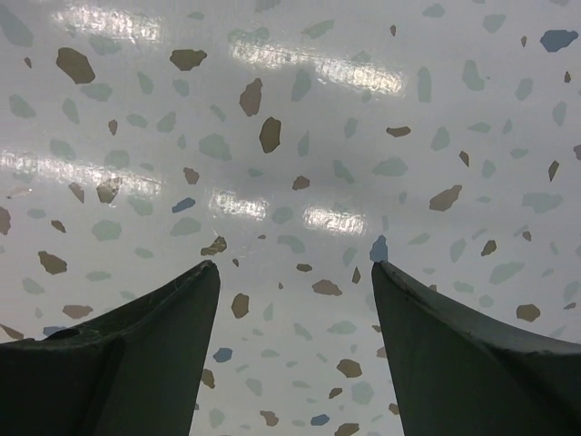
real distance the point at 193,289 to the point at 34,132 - 0.169 m.
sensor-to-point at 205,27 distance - 0.189 m.
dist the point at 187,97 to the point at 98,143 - 0.061 m.
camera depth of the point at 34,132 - 0.206 m.
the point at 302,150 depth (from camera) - 0.213 m.
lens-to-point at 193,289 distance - 0.113 m.
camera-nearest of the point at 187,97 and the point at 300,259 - The point at 187,97.
